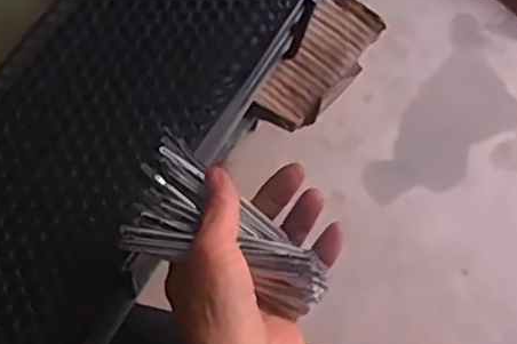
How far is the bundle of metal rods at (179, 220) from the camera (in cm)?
37.0
